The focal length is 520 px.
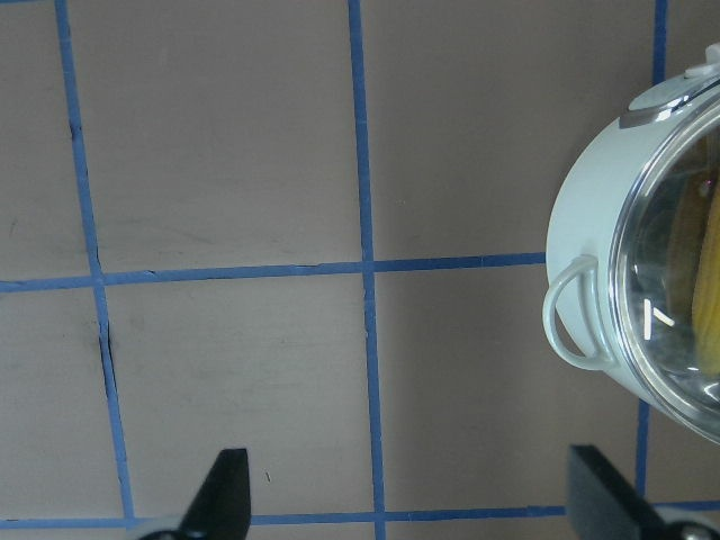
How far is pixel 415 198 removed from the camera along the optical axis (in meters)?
0.438

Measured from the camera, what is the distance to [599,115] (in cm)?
42.2

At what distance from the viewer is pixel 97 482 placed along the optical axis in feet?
1.614

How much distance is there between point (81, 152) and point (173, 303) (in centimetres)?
14.9

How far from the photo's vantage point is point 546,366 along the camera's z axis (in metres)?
0.458

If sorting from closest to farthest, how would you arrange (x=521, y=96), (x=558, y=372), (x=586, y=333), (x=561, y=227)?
(x=586, y=333)
(x=561, y=227)
(x=521, y=96)
(x=558, y=372)

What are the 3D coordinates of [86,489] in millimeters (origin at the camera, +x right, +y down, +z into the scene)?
(-266, 211, 494)

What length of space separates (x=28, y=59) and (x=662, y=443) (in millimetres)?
640

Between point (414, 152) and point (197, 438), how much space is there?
0.324 metres

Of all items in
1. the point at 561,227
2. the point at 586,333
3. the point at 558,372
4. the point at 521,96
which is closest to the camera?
the point at 586,333

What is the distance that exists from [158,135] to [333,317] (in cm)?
21.4

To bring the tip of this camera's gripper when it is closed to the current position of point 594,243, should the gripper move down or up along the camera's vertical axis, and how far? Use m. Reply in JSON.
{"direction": "up", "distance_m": 0.075}

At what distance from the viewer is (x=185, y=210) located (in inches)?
17.57

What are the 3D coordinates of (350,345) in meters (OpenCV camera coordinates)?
(-0.013, 0.068, 0.461)

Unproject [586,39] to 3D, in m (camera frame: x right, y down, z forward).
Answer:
(0.177, -0.183, 0.414)

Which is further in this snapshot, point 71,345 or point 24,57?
point 71,345

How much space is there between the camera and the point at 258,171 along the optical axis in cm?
43.9

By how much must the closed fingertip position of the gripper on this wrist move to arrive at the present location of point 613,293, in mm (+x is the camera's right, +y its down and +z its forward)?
(141, -44, 159)

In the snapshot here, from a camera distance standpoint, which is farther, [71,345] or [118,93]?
[71,345]

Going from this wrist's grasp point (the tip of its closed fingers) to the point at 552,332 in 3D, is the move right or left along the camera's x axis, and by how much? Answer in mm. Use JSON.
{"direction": "right", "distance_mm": 109}

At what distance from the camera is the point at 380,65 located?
422 mm

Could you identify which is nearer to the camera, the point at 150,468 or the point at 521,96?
the point at 521,96

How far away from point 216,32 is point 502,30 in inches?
9.05

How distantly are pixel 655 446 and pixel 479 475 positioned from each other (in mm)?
159

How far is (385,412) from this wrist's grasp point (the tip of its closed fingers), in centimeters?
31.8

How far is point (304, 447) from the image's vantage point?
0.479 meters

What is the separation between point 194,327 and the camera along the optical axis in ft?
1.520
